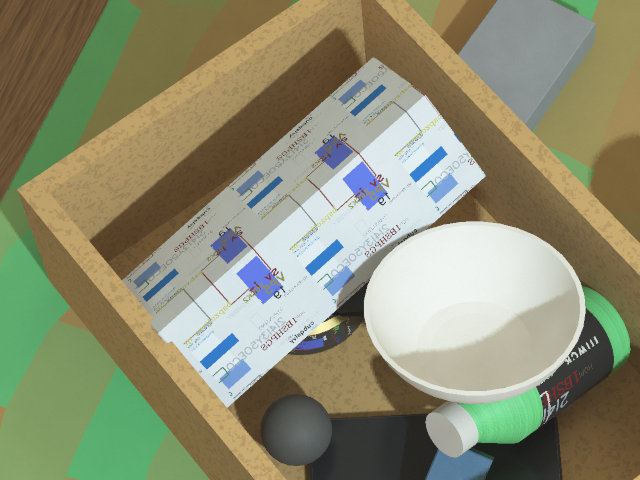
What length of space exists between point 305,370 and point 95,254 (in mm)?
166

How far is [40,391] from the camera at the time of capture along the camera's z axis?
1447mm

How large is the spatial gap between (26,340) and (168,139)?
0.528ft

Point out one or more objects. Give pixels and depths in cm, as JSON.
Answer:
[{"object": "box", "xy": [303, 228], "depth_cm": 133.1}, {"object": "bowl", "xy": [474, 311], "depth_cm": 136.6}]

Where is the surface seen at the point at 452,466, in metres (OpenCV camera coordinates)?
(0.077, 0.132, 1.360)

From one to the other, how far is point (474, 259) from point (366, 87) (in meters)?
0.12

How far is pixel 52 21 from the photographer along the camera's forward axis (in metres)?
2.44

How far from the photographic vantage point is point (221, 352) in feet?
4.40

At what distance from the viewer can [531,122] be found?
1499 mm

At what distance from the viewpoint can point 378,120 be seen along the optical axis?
133.9cm

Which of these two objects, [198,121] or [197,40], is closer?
[198,121]

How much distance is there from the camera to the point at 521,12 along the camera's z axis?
5.009 ft

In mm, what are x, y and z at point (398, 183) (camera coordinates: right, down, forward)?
(45, -33, 1345)

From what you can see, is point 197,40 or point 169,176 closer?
point 169,176

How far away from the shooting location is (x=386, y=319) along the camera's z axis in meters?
1.34

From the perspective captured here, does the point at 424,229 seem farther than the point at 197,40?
No

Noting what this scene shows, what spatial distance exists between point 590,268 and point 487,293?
6.7cm

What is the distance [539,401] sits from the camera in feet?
4.42
